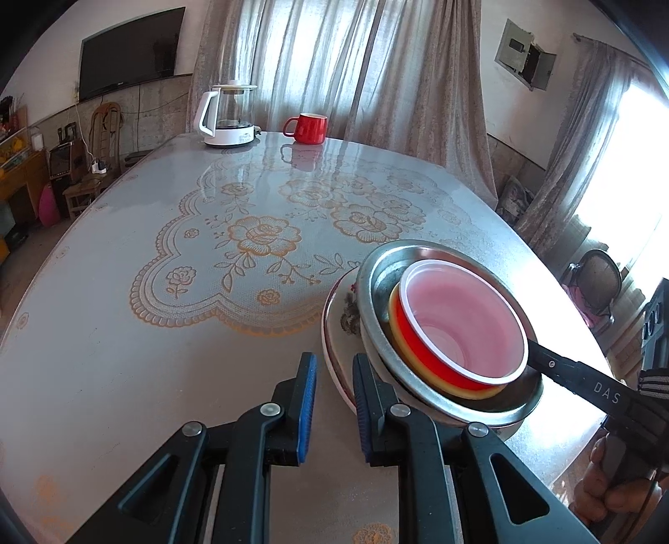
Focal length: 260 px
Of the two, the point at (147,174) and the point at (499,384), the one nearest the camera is the point at (499,384).
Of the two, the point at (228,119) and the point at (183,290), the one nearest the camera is the point at (183,290).
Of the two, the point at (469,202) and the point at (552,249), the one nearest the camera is the point at (469,202).
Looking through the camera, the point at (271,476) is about 13.2 centimeters away.
